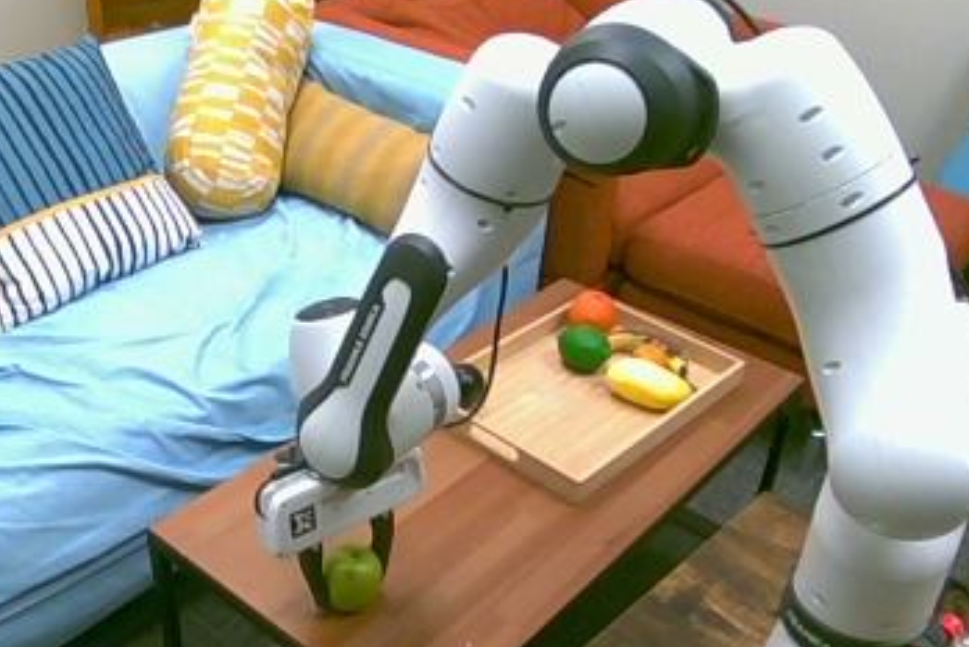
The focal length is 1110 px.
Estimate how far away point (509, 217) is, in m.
0.90
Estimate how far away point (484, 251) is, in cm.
90.9
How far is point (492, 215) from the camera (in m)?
0.90
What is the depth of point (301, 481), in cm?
114.4
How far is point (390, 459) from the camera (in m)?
0.99
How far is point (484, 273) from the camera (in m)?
0.93
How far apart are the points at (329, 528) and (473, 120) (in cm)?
48.4
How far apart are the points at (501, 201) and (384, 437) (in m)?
0.23
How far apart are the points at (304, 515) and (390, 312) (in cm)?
30.6
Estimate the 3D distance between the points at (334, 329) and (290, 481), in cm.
17.5
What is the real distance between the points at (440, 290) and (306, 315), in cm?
21.6
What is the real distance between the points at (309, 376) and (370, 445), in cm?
14.2
